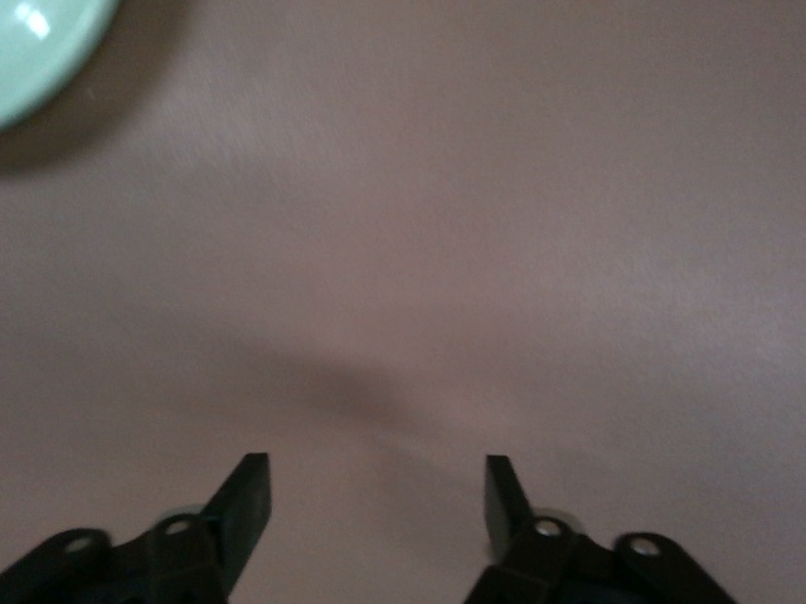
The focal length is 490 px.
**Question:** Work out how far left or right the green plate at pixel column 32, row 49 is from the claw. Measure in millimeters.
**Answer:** left: 128

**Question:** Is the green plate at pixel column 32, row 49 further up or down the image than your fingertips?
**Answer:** up

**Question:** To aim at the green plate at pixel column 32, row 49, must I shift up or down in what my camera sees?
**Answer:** up

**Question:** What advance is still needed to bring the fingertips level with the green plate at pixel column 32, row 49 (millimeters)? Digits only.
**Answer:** 28

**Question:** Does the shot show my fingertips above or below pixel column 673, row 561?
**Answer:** above

